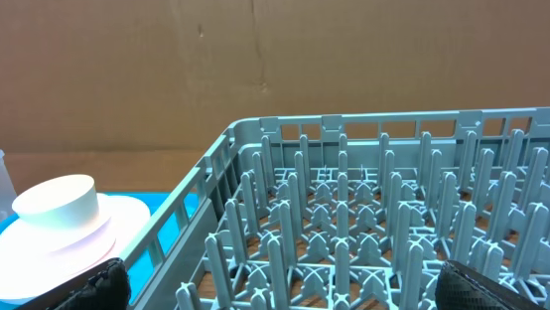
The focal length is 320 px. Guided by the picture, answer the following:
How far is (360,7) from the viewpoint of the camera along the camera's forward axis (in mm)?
510

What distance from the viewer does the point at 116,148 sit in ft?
2.420

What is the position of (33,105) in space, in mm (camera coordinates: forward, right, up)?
(732, -545, 111)

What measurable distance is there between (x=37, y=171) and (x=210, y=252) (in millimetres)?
599

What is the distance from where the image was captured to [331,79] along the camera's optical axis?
56.8 cm

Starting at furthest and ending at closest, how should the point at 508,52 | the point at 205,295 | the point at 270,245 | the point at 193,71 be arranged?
1. the point at 193,71
2. the point at 508,52
3. the point at 205,295
4. the point at 270,245

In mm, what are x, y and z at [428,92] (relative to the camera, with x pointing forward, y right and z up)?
(545, 262, 106)

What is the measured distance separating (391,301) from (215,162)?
257 mm

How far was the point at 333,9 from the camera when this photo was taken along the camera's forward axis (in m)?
0.519

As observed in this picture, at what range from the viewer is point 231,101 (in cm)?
62.5

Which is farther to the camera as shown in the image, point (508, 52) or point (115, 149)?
point (115, 149)

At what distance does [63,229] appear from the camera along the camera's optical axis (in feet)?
1.119

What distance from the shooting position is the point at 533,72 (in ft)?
1.642

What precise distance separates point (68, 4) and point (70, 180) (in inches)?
15.97

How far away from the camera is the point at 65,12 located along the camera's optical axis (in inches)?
24.10

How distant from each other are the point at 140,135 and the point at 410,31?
1.862ft

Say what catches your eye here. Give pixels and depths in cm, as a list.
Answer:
- dish rack (364,210): 39.2 cm

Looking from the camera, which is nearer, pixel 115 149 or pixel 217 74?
pixel 217 74
